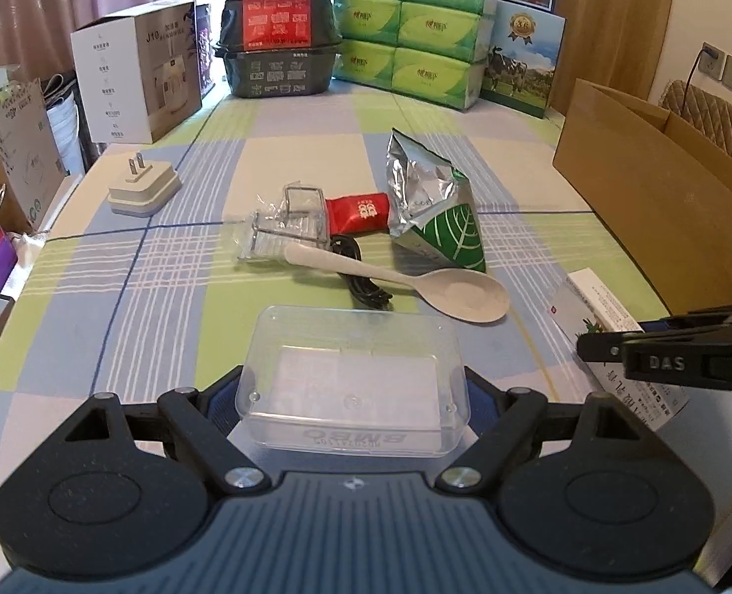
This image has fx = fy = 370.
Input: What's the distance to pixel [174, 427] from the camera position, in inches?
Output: 3.0in
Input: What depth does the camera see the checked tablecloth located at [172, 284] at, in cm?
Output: 25.2cm
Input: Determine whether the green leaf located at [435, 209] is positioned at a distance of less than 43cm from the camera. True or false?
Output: true
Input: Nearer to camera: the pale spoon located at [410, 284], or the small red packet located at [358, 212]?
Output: the pale spoon
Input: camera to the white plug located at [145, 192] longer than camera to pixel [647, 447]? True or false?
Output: true
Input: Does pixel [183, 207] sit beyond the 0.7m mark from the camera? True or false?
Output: false
